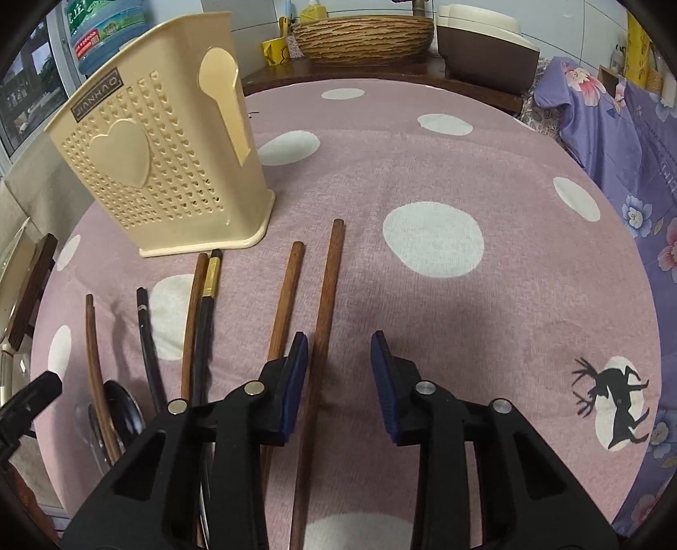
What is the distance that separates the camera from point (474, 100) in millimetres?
318

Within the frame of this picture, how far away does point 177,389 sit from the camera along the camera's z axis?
0.12 meters

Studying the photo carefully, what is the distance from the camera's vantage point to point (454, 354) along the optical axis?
0.391 ft

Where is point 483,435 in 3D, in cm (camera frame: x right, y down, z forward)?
(4.6, 5.2, 6.1)

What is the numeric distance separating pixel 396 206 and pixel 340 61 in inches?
21.19

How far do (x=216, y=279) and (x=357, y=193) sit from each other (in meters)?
0.12

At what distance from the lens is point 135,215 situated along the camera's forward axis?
151mm

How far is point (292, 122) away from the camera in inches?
11.56

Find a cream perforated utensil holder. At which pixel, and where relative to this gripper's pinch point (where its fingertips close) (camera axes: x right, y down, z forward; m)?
(160,169), offset (-0.106, -0.098, -0.012)

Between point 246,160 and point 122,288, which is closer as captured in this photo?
point 246,160

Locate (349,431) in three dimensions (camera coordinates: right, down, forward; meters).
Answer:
(0.005, 0.073, 0.105)

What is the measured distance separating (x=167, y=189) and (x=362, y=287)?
13.6 centimetres

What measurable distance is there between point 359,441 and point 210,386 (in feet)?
0.28

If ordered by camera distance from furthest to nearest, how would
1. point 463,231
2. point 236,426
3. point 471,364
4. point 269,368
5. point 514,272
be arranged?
point 463,231
point 514,272
point 471,364
point 269,368
point 236,426

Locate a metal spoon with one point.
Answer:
(122, 406)

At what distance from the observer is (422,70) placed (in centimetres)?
43.6

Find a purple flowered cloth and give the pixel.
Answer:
(614, 138)

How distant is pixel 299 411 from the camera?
0.11m

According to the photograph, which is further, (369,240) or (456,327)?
(369,240)

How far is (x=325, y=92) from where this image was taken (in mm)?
362

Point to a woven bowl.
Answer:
[364,37]
